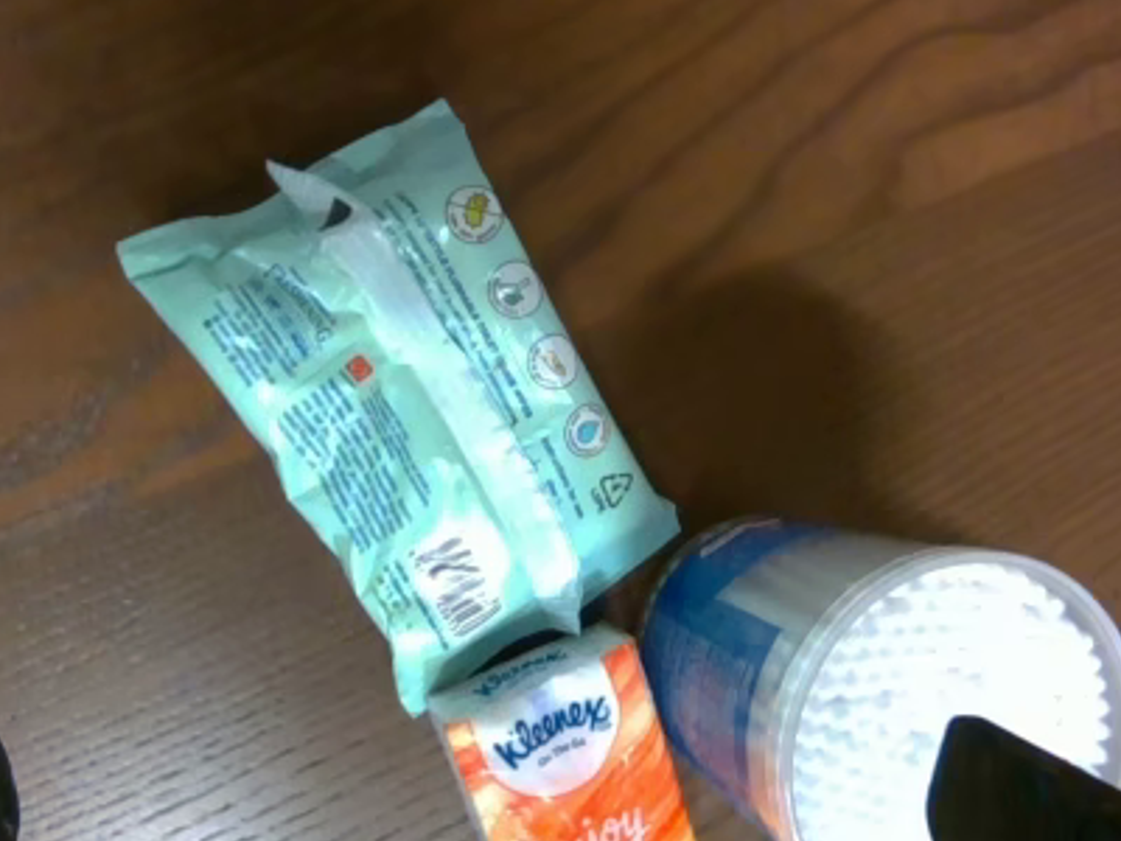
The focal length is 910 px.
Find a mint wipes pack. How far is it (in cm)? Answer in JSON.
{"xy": [348, 298], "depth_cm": 20.1}
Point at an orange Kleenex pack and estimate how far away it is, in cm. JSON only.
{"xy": [550, 719], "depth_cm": 21.5}
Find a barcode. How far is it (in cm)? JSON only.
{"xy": [455, 587], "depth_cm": 22.0}
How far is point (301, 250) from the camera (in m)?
0.198
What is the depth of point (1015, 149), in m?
0.261
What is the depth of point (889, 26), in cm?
25.0
